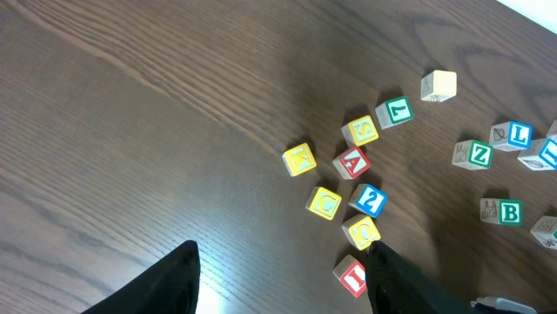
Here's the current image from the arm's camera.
If the gripper sweeps from the far right of the camera view to the far left, does it pass the yellowish cube located at (439, 81) after or before passing its current position?
Before
Does a band rising from the image's bottom edge touch the yellow-faced block located at (298, 160) before it touches the yellowish cube located at (439, 81)?
Yes
With x set to the yellowish cube located at (439, 81)'s center column, would img[:, x:] contain the yellow-faced block located at (298, 160)'s center?
No
